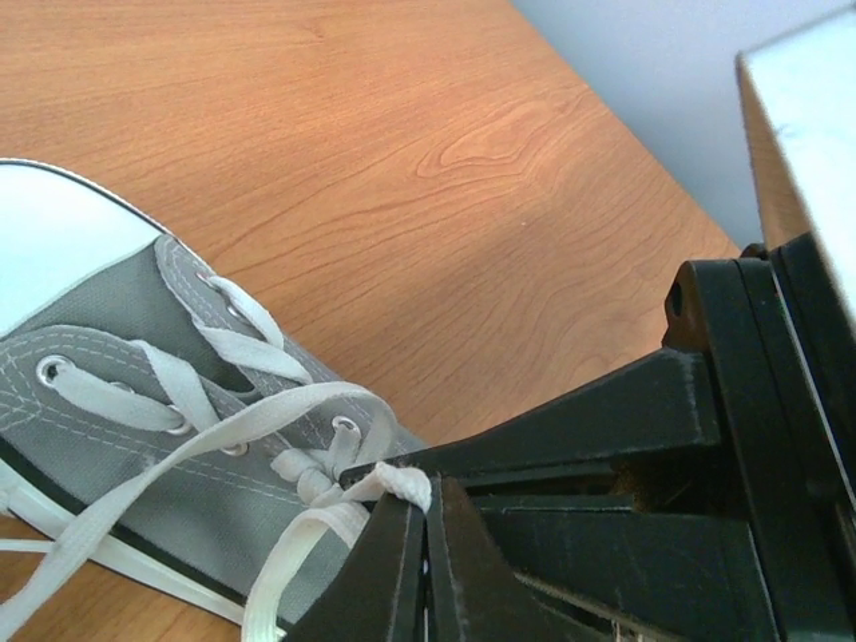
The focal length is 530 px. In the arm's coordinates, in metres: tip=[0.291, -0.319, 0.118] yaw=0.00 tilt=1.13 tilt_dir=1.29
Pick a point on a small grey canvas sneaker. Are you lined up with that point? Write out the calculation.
Small grey canvas sneaker: at (174, 435)
Where the gripper would land if lowered vertically: (426, 512)
Offset right in the image ≈ -0.042 m
Offset up in the image ≈ 0.031 m
Image right, in the arm's axes = (cos(yaw), sin(yaw)) = (cos(0.00), sin(0.00)) = (1.000, 0.000)
Image up, in the arm's axes = (-sin(yaw), cos(yaw)) = (0.000, 1.000)
Move = offset right × image right + offset up × image up = -0.042 × (1.000, 0.000) + 0.031 × (0.000, 1.000) = (-0.042, 0.031) m
Target = tip + move = (0.291, -0.319) + (-0.042, 0.031) = (0.249, -0.288) m
Distance to move = √((-0.042)² + 0.031²) = 0.052 m
Lined up (within 0.02 m)? 0.052 ≥ 0.02, so no
